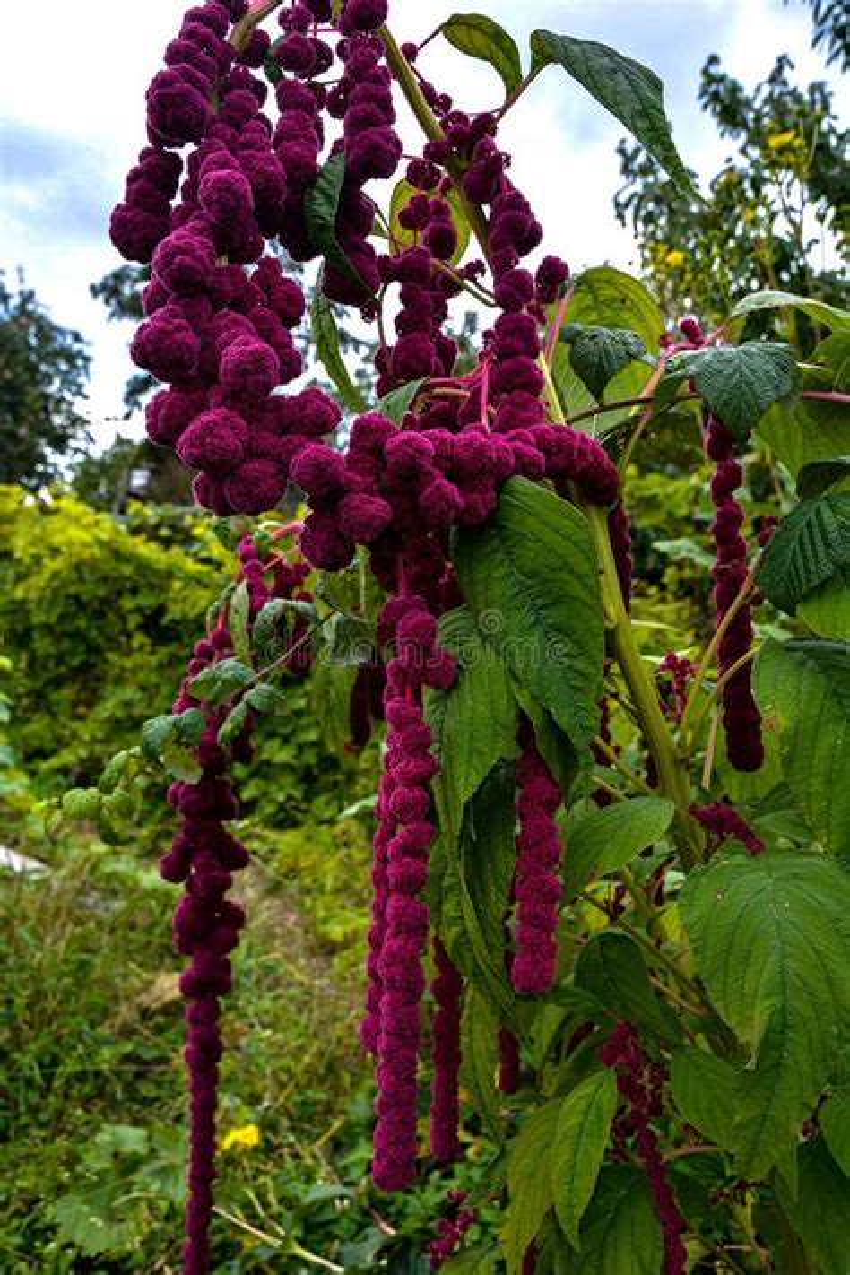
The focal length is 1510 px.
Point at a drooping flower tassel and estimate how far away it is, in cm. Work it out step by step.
Location: (727, 596)
Edges: (712, 416), (745, 768)
Span in pixels = √((745 − 712)² + (768 − 416)²) = 354 px
Physical span ≈ 19.2 cm
Depth = focal length × physical span / span in pixels = 1510 × 19.2 / 354 = 81.9 cm
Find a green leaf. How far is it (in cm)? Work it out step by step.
Location: (538, 601)
Edges: (506, 483), (589, 759)
Span in pixels = √((589 − 506)² + (759 − 483)²) = 288 px
Physical span ≈ 12.3 cm
Depth = focal length × physical span / span in pixels = 1510 × 12.3 / 288 = 64.5 cm
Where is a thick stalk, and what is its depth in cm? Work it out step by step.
Location: (601, 529)
Edges: (386, 27), (702, 852)
Span in pixels = √((702 − 386)² + (852 − 27)²) = 883 px
Physical span ≈ 45.8 cm
Depth = focal length × physical span / span in pixels = 1510 × 45.8 / 883 = 78.3 cm
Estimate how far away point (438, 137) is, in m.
0.78
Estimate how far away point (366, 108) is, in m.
0.71
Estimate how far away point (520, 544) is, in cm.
64.8
